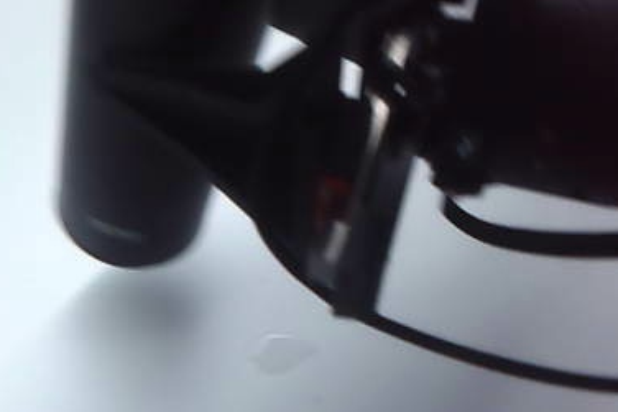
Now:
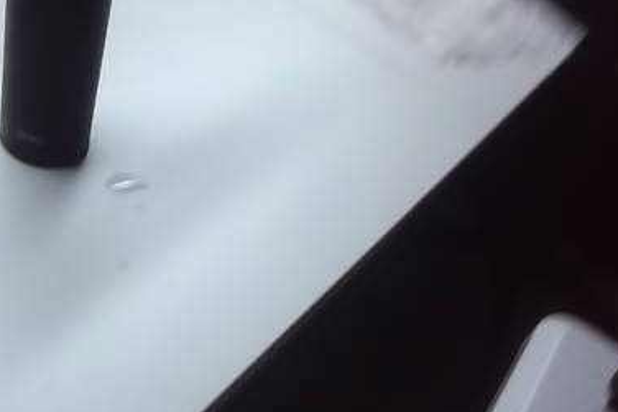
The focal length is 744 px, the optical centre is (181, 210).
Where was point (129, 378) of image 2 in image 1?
out of view
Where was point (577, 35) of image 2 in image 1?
out of view
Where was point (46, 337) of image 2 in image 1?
out of view
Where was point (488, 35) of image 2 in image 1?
out of view
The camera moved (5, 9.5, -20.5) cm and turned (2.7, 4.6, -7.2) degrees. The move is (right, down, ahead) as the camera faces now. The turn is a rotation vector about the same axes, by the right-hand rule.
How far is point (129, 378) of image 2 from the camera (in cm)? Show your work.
Match in image 1: out of view, so can't triangulate
Depth ≈ 42.1 cm
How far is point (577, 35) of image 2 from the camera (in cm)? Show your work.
Match in image 1: out of view, so can't triangulate
Depth ≈ 86.4 cm
